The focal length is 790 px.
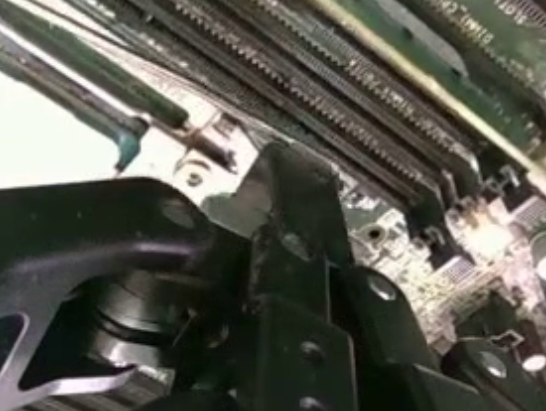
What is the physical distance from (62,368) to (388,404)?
0.144 ft

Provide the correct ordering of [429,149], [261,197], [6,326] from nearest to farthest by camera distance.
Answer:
[6,326], [261,197], [429,149]

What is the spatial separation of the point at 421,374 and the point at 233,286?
0.104 ft

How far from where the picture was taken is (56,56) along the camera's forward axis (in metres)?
0.153

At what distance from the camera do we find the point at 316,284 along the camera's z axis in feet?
0.389

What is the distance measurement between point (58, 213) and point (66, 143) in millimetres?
65

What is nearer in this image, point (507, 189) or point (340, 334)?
point (340, 334)

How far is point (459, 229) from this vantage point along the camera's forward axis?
16.6cm

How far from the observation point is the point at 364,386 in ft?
0.360

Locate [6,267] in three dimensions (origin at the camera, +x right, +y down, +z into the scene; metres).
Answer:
(-0.030, 0.007, 0.087)

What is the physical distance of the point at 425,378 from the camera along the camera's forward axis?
101 mm

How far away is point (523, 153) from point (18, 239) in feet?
0.328

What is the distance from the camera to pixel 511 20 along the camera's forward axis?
15.4 centimetres

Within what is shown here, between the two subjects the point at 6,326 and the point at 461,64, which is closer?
the point at 6,326

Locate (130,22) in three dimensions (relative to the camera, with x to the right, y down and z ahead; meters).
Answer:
(-0.028, -0.035, 0.152)

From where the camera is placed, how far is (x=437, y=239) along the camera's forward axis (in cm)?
16.9

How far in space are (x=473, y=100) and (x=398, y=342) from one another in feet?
0.201

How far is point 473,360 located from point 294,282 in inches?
1.18

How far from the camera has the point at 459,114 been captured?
159 mm

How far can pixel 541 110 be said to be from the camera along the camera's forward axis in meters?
0.159

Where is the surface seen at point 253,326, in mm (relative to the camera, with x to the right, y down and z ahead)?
(-3, 15, 98)

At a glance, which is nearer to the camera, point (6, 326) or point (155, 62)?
point (6, 326)

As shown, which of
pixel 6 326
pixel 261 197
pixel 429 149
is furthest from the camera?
pixel 429 149
